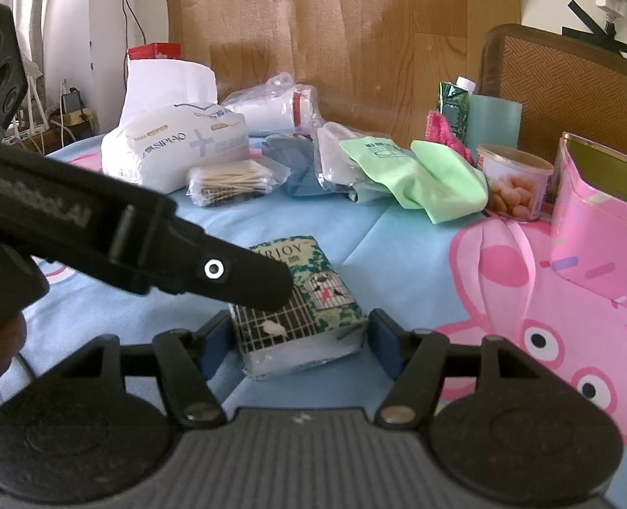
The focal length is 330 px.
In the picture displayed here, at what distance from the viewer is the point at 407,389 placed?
0.068 m

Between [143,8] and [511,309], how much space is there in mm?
975

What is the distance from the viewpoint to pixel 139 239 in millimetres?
72

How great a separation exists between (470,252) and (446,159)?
11.8 cm

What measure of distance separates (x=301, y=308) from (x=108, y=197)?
0.089 m

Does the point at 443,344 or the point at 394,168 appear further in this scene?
the point at 394,168

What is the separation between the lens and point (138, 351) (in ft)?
0.278

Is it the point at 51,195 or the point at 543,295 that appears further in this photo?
the point at 543,295

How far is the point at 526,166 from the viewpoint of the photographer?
245 mm

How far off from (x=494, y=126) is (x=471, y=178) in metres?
0.180

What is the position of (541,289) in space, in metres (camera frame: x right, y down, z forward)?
(0.151, 0.025, 0.179)

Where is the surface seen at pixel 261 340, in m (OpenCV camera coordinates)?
(-0.020, 0.033, 0.123)

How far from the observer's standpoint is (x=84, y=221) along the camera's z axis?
0.064 metres

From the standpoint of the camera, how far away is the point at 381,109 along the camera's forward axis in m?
0.519

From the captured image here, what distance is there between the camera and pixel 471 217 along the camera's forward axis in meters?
0.258

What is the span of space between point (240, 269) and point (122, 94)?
0.897 metres

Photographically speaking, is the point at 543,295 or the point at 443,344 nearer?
the point at 443,344

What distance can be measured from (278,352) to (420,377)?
64 millimetres

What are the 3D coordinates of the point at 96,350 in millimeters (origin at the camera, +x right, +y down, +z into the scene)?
(-57, 26, 71)

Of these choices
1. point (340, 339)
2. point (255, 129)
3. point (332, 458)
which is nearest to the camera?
point (332, 458)

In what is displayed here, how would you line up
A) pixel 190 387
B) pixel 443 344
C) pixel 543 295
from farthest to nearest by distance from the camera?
pixel 543 295 → pixel 443 344 → pixel 190 387

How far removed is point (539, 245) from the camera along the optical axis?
8.78 inches

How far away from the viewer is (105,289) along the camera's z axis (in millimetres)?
178
